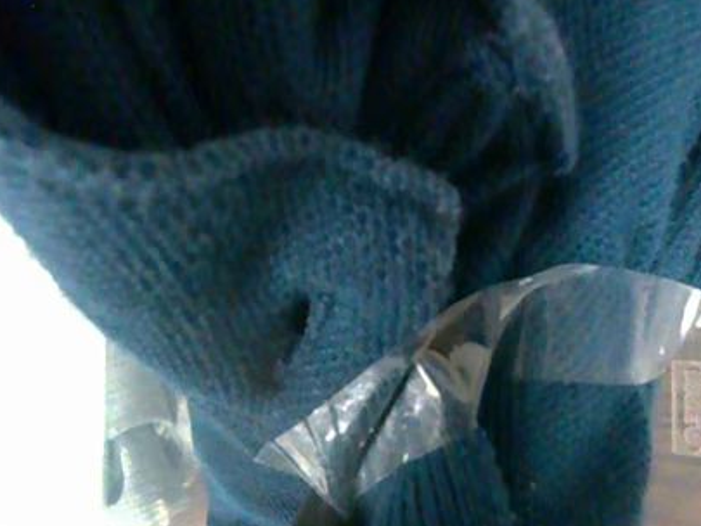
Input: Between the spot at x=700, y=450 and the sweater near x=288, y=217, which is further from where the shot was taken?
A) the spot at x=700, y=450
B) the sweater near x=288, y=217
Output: A) the spot at x=700, y=450
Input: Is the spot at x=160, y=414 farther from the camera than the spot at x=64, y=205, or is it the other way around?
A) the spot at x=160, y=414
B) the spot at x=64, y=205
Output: A) the spot at x=160, y=414
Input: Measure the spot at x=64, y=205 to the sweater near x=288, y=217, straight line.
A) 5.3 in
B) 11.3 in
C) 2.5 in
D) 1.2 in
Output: D) 1.2 in
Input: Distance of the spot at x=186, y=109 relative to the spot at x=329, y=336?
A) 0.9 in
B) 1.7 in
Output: B) 1.7 in
